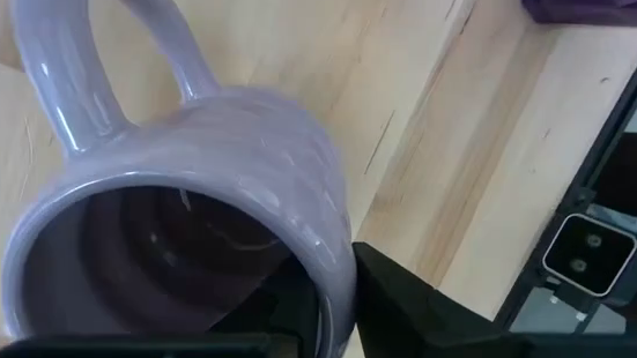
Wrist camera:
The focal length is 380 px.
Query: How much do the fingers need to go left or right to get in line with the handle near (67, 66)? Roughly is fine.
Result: Best guess: 6 cm to the left.
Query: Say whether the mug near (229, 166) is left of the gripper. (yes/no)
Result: Yes
